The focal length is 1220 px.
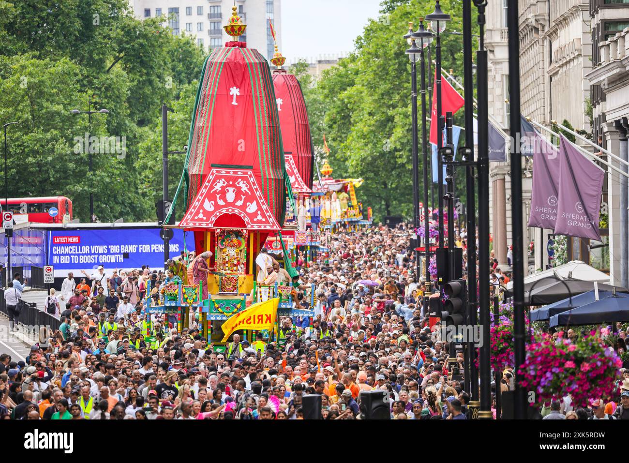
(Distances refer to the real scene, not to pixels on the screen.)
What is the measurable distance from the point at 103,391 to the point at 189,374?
171 centimetres

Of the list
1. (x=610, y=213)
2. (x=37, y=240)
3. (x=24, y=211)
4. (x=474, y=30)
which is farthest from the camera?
(x=474, y=30)

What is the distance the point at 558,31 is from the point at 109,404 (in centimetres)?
3359

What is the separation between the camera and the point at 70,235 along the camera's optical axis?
43000mm

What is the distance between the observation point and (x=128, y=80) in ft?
248

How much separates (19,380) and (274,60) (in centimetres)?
3293

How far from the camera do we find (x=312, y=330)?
83.1 ft

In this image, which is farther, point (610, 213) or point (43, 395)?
point (610, 213)

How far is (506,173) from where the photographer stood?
51938 millimetres

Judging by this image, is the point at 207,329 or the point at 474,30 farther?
the point at 474,30

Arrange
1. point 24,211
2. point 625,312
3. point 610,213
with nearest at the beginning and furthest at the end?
point 625,312, point 610,213, point 24,211

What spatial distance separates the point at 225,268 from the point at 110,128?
4552 cm

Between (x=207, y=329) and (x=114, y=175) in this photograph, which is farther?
(x=114, y=175)

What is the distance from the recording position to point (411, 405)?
15523 mm

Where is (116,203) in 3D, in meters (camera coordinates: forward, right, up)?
(66.44, -10.76, 1.50)

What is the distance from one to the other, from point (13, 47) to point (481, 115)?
186ft

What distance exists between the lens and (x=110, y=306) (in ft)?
107

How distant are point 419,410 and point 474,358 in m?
1.22

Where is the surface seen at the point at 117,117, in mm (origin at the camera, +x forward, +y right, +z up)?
(71312, -11493, 6644)

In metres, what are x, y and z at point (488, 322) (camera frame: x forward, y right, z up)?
(13.90, 1.99, -1.04)

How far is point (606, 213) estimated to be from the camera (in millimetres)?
34562

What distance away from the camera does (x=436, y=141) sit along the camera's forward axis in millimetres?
32531

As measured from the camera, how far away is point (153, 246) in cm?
4347
